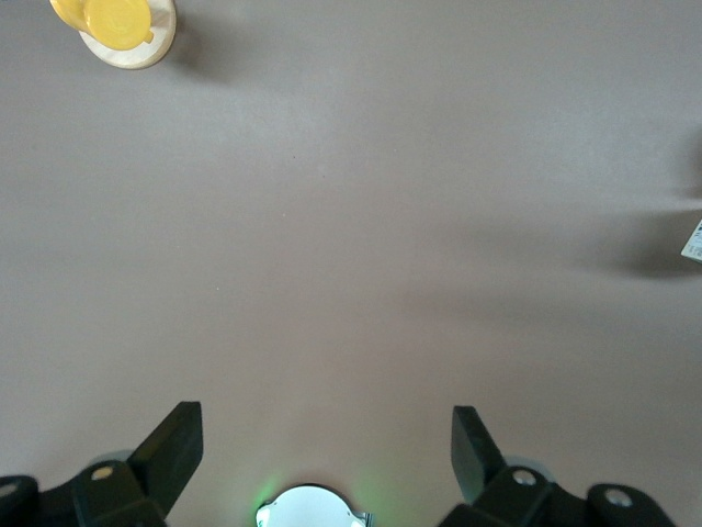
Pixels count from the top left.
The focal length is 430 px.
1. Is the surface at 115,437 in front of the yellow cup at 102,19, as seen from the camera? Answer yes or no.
no
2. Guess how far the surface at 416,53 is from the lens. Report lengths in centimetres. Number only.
54.8
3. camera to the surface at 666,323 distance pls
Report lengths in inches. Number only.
24.3
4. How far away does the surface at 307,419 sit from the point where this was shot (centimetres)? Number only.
68.7
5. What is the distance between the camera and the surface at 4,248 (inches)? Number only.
25.3
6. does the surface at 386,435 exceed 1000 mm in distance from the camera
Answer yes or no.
no
